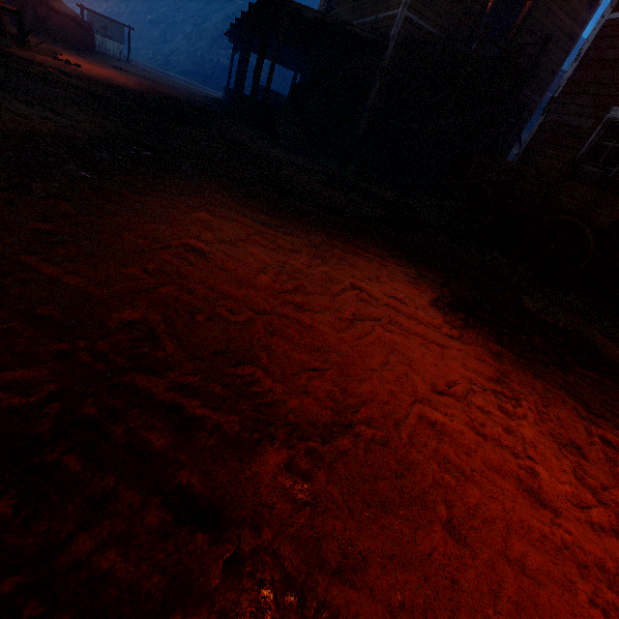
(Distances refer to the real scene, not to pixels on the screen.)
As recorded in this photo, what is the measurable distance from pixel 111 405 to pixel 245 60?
63.0 ft

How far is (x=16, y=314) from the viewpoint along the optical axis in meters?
1.31

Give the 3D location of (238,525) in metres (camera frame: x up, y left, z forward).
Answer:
(-0.65, 0.21, 0.94)

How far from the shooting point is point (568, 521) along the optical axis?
53.3 inches

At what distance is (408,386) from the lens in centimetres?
179

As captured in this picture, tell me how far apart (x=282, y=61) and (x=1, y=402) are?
2708cm

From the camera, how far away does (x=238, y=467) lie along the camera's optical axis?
1096mm

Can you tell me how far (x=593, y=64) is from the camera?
705 cm

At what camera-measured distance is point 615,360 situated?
3.46 metres

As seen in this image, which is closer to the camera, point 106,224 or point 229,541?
point 229,541

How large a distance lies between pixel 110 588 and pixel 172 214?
258cm

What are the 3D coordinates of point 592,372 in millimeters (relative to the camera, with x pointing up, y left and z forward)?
(-589, -2632, 2879)

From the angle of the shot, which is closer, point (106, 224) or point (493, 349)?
point (106, 224)

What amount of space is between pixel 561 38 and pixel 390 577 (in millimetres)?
19267

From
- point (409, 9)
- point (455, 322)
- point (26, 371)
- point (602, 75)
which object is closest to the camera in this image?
point (26, 371)

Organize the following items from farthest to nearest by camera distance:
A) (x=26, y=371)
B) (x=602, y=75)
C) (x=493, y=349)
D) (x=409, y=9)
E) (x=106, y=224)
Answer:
(x=409, y=9), (x=602, y=75), (x=493, y=349), (x=106, y=224), (x=26, y=371)

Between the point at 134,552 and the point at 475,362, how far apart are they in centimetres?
226

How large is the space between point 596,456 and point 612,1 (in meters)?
10.4

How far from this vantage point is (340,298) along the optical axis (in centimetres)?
241

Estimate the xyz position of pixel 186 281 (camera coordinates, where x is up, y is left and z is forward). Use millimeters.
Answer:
(172, 770, 1932)

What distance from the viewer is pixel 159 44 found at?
5178 cm

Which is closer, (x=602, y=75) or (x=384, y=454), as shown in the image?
(x=384, y=454)

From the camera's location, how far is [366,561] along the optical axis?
3.21 ft
